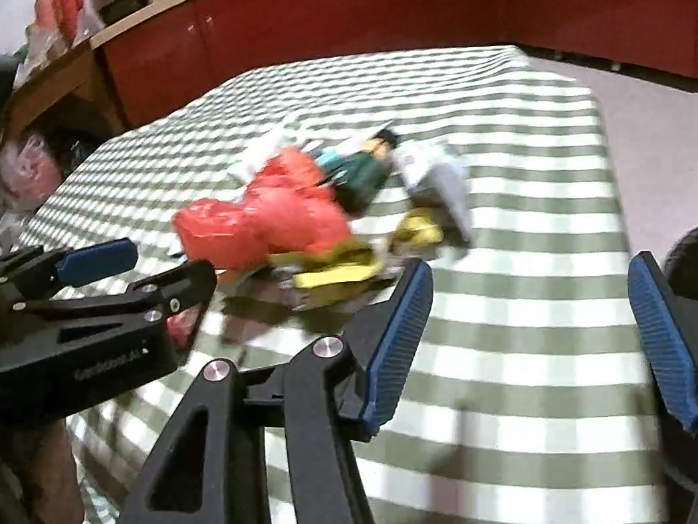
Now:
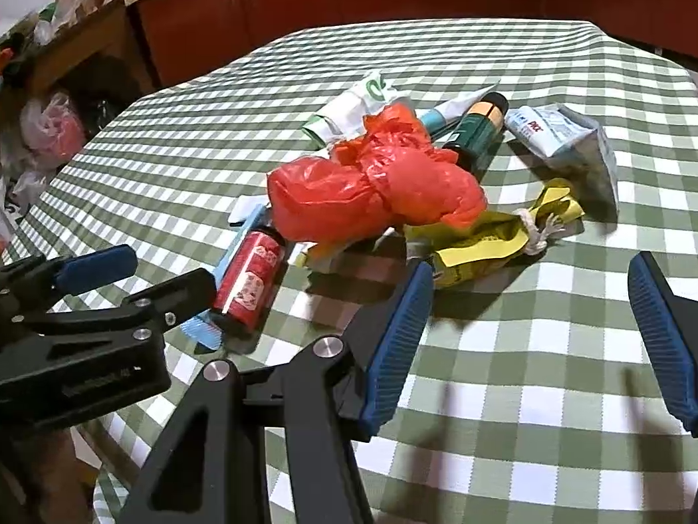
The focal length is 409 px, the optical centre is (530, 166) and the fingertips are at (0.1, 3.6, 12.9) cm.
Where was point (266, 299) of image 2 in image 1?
[197, 320]
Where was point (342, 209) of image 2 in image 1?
[229, 241]
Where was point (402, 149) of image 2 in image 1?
[275, 189]
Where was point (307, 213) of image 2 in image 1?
[203, 245]
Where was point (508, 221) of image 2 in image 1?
[367, 249]
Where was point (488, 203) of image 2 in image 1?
[353, 233]
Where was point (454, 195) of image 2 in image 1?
[317, 227]
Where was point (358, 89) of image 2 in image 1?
[276, 131]
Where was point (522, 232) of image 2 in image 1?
[376, 258]
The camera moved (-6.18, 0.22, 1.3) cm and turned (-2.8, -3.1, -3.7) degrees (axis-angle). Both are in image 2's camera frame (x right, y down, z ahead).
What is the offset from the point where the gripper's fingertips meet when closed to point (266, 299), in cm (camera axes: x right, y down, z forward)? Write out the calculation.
Match in image 1: (197, 320)
Lens distortion: too large to triangulate
Depth ≈ 16.4 cm
Right of the camera ≈ -13.1 cm
Down from the camera ≈ 6.6 cm
Offset = (right, down, depth) − fingertips = (-13.1, 6.6, 16.4) − (0.1, 3.6, 12.9) = (-13.2, 3.0, 3.5) cm
Between the fingers? no
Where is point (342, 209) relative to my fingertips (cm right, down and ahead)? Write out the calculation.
Match in image 1: (229, 241)
Lens distortion: too large to triangulate
Depth ≈ 15.0 cm
Right of the camera ≈ -7.5 cm
Down from the camera ≈ 1.7 cm
Offset = (right, down, depth) − fingertips = (-7.5, 1.7, 15.0) − (0.1, 3.6, 12.9) = (-7.6, -1.9, 2.1) cm
Between the fingers? no
